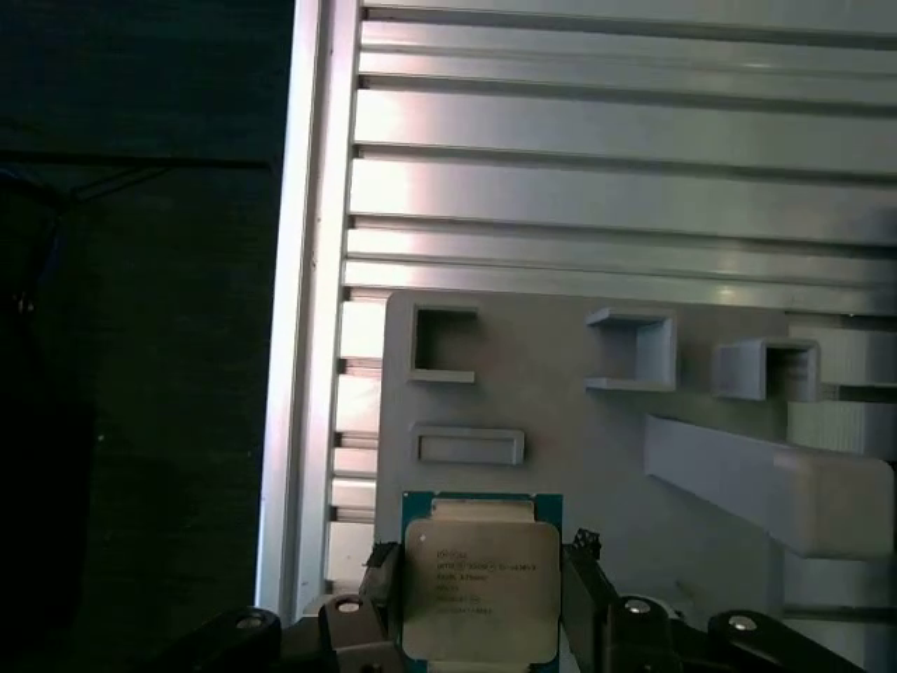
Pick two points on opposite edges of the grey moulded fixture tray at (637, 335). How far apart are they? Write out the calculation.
Actual span ≈ 3.9 cm
Opposite edges: (631, 307), (631, 390)
Span in pixels = 390 - 307 = 83 px
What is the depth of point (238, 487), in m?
1.12
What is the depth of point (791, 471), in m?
0.16
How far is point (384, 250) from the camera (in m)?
0.31
